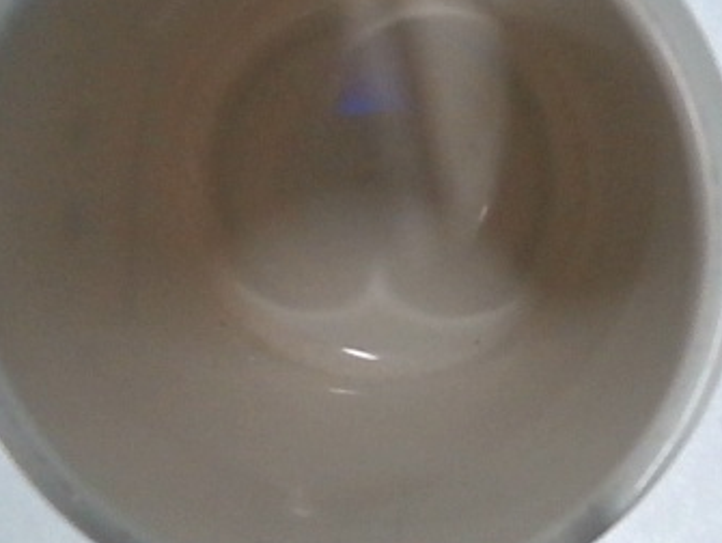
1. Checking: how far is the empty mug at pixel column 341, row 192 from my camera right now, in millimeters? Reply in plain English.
It's roughly 178 millimeters from the lens.
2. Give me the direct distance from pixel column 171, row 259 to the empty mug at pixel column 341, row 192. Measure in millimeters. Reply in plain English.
Estimated: 40 millimeters.
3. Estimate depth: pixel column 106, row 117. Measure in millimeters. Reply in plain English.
It's 133 millimeters away.
